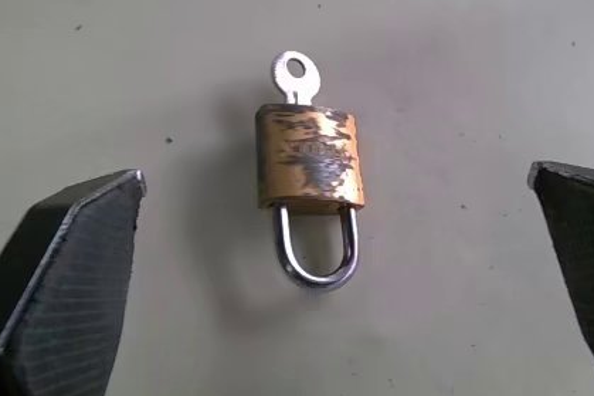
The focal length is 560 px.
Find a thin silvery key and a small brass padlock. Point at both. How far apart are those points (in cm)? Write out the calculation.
Thin silvery key: pixel (295, 75), depth: about 14.0 cm
Small brass padlock: pixel (312, 161), depth: about 12.1 cm
Difference in the image plane: about 2.1 cm
Depth difference = 14.0 - 12.1 = 1.9 cm
Distance = sqrt(difference in the image plane^2 + depth difference^2) = sqrt(2.1^2 + 1.9^2) = 2.8 cm
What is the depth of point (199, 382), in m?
0.107
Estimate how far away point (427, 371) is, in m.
0.112
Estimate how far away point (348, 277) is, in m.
0.119
